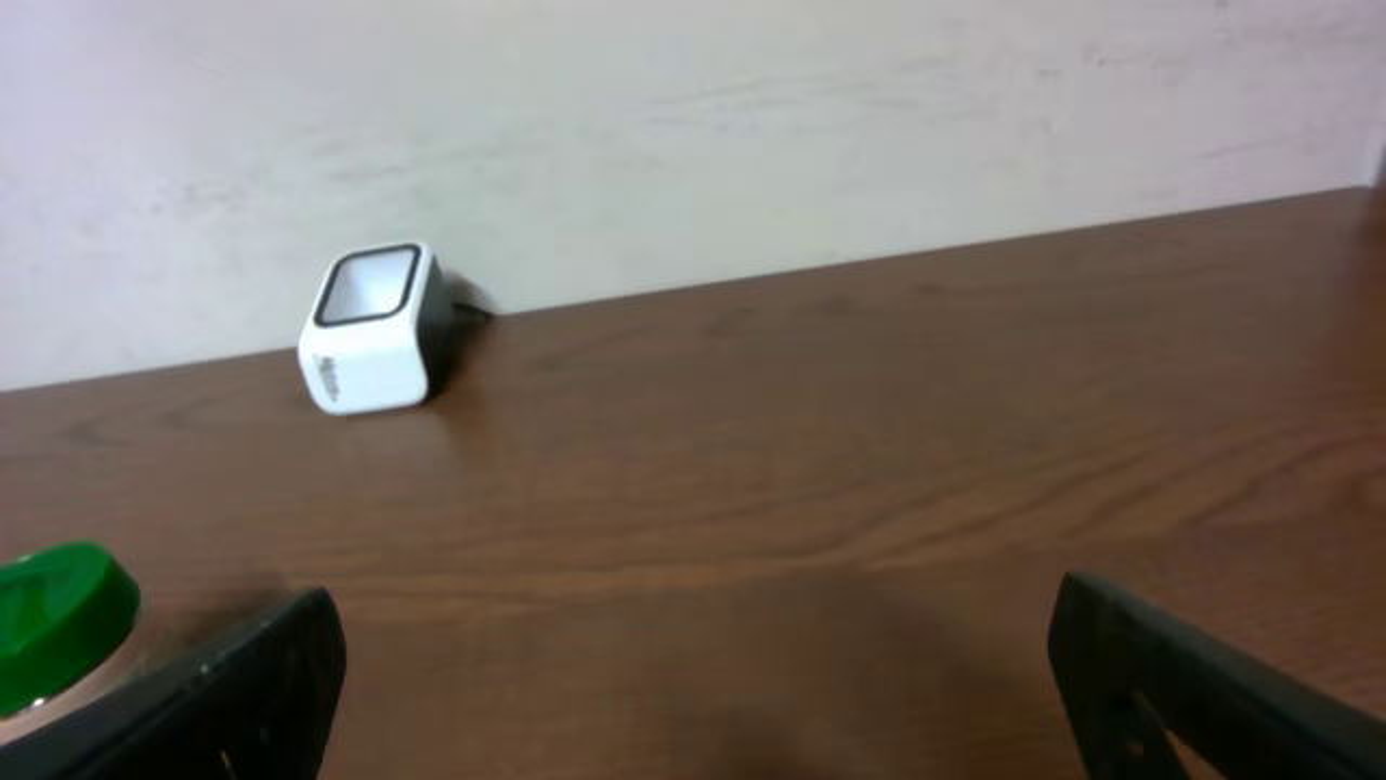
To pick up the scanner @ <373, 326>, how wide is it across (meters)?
0.116 m

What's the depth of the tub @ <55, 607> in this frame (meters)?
0.248 m

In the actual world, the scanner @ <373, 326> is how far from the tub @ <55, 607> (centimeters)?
26.3 cm

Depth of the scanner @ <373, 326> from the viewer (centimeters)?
48.1 cm

